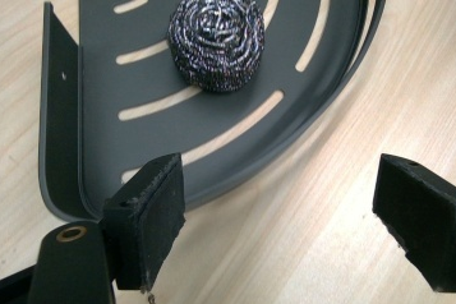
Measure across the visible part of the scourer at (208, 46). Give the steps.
True size: about 5.4 cm
Edges: (170, 46), (263, 46)
Size in the image = 263 - 170 = 93 px
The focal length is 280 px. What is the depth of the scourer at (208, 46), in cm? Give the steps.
Distance = focal length * true size / size in the image = 280 * 5.4 / 93 = 16.3 cm
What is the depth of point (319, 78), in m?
0.20
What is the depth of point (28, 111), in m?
0.17
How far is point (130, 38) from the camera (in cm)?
19.1
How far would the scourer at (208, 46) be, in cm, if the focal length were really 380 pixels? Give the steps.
Distance = focal length * true size / size in the image = 380 * 5.4 / 93 = 22.1 cm
